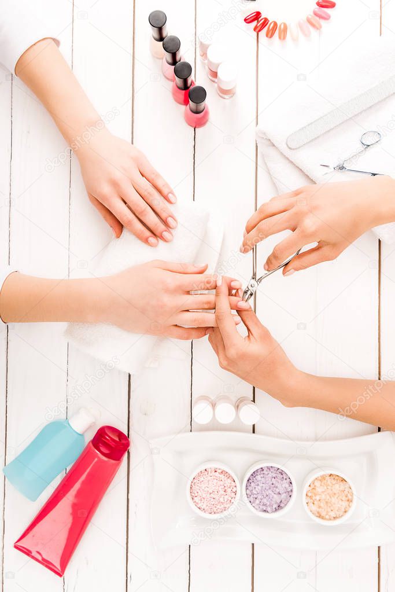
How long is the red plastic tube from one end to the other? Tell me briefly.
About 198 millimeters.
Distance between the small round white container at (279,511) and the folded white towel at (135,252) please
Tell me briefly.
About 364 millimeters apart.
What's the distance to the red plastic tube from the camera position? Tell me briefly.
It's 903 millimeters away.
